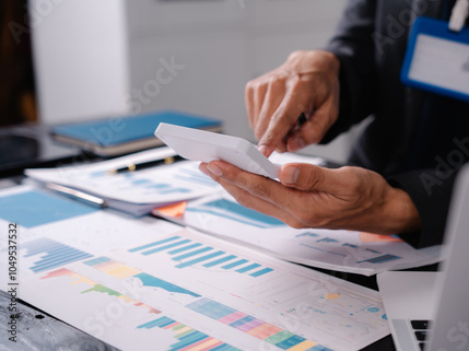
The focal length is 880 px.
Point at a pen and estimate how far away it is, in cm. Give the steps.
Pixel: (145, 164)
Edge pixels: (107, 173), (182, 158)
Apparent span = √((182 - 107)² + (173 - 158)²) = 76 px
True span ≈ 8.7 cm
Distance from the camera = focal length × true span / apparent span = 880 × 8.7 / 76 = 100.7 cm
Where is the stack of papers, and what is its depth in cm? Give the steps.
Pixel: (132, 183)
Edge pixels: (25, 172), (218, 185)
Apparent span = √((218 - 25)² + (185 - 172)²) = 193 px
True span ≈ 20.8 cm
Distance from the camera = focal length × true span / apparent span = 880 × 20.8 / 193 = 94.8 cm
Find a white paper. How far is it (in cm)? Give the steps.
Pixel: (302, 241)
Edge pixels: (155, 210), (437, 260)
Apparent span = √((437 - 155)² + (260 - 210)²) = 286 px
True span ≈ 26.7 cm
Distance from the camera = focal length × true span / apparent span = 880 × 26.7 / 286 = 82.2 cm
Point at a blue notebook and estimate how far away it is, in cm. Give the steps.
Pixel: (128, 130)
Edge pixels: (56, 139), (220, 121)
Apparent span = √((220 - 56)² + (139 - 121)²) = 165 px
True span ≈ 20.7 cm
Distance from the camera = focal length × true span / apparent span = 880 × 20.7 / 165 = 110.4 cm
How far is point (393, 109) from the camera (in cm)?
109.1
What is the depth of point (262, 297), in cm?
72.4
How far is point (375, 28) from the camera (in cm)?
111.6
